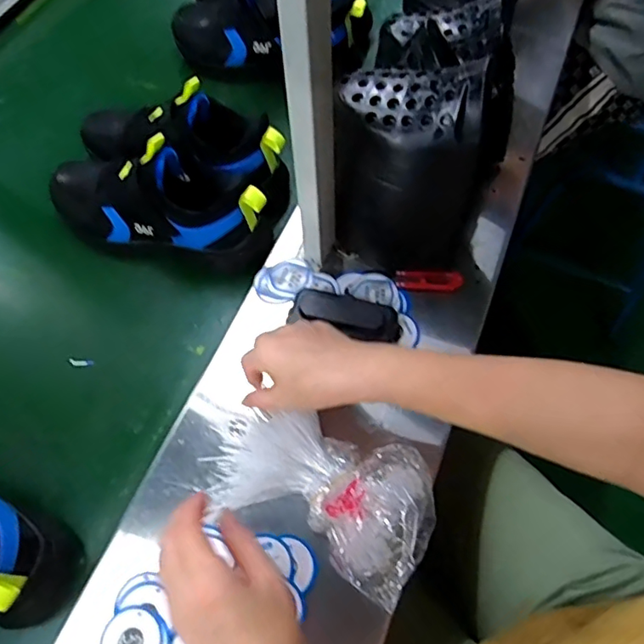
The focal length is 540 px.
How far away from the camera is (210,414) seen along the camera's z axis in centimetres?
50.3

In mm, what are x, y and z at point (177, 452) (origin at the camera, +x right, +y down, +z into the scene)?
(-133, 120, 497)

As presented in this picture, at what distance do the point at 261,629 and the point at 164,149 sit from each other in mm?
427

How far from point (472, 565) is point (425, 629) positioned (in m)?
0.084

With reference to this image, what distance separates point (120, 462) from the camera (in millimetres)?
514

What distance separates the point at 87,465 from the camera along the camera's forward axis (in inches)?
20.10

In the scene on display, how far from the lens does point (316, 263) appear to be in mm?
578

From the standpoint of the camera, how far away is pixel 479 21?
621 millimetres

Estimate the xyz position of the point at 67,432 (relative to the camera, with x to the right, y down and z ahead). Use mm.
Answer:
(-249, 108, 528)

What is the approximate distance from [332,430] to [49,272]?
383 mm

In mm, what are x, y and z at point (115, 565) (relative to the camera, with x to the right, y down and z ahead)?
(-175, 206, 457)

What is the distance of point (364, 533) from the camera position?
0.431m

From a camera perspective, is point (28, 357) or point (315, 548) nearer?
point (315, 548)

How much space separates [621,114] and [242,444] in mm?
844

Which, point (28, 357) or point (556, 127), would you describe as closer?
point (28, 357)

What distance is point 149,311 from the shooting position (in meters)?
0.597

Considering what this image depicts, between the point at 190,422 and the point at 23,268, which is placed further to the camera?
the point at 23,268

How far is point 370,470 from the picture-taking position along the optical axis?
0.450 metres

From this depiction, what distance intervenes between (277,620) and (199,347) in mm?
313

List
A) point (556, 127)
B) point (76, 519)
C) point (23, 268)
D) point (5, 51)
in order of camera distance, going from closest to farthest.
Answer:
point (76, 519)
point (23, 268)
point (5, 51)
point (556, 127)

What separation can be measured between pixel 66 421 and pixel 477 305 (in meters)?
0.433

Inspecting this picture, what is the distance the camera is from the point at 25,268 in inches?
24.66

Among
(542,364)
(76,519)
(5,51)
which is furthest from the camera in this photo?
(5,51)
